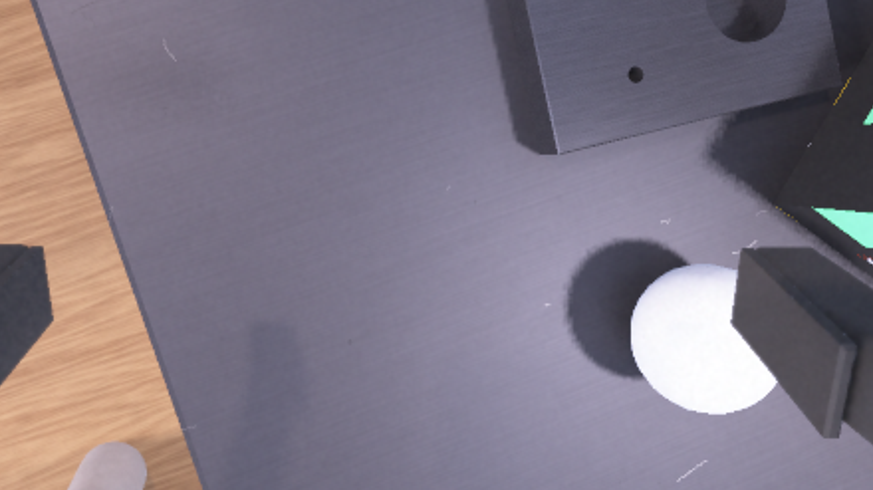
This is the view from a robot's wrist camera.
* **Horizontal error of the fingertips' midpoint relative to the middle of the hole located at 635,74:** 104 mm
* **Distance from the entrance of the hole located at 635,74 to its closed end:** 6 mm
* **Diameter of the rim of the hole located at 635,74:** 5 mm
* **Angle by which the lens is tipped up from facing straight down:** 15°
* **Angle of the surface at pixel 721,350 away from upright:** 67°
